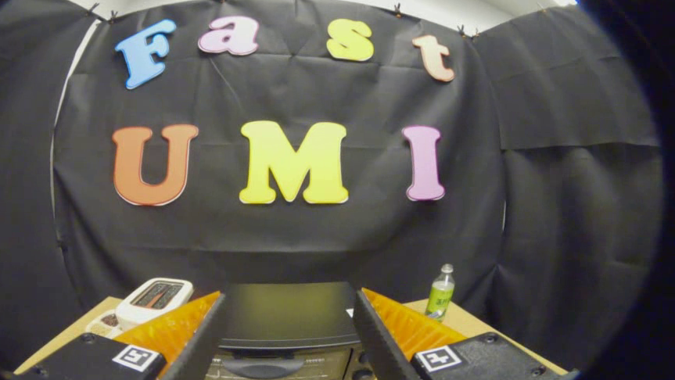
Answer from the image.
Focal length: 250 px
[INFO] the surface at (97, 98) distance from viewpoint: 0.526 m
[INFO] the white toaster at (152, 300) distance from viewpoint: 0.347 m
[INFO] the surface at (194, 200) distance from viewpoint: 0.651 m
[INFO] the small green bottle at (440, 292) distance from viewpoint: 0.525 m
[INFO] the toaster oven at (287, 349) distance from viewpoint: 0.258 m
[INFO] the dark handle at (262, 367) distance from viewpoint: 0.233 m
